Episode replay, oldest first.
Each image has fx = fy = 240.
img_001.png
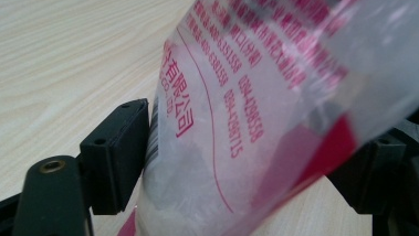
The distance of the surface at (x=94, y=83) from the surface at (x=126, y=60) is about 1.6 inches.
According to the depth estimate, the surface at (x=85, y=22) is 9.8 inches from the camera.
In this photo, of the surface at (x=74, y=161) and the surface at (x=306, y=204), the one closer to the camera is the surface at (x=74, y=161).
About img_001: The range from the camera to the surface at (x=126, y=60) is 8.8 inches.
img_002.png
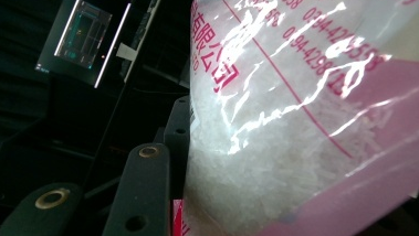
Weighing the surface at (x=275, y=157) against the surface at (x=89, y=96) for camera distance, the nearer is the surface at (x=275, y=157).
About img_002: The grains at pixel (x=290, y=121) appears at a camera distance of 2.5 inches.
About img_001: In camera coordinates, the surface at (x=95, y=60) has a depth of 8.4 inches.
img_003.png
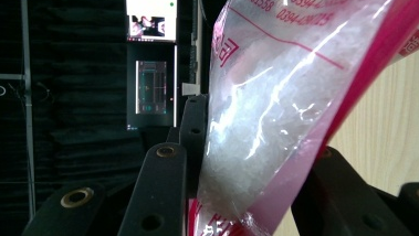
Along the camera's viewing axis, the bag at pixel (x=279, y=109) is 2.5 inches out.
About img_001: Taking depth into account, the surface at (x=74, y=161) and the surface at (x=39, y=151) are 3.8 inches apart.
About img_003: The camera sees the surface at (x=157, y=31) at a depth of 69.5 inches.
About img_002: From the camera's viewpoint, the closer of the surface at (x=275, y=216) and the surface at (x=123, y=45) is the surface at (x=275, y=216).
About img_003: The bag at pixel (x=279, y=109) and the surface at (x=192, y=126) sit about 1.6 inches from each other.
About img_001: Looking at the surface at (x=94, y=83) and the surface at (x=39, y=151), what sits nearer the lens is the surface at (x=39, y=151).
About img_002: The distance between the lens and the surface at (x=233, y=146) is 2.8 inches.
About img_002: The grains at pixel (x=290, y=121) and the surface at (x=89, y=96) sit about 71.5 inches from each other.
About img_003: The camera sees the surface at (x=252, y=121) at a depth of 2.8 inches.
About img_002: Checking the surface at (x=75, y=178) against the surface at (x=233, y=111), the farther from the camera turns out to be the surface at (x=75, y=178).
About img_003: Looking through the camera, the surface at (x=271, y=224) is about 2.7 inches away.
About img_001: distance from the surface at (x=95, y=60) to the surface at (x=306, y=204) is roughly 8.2 inches
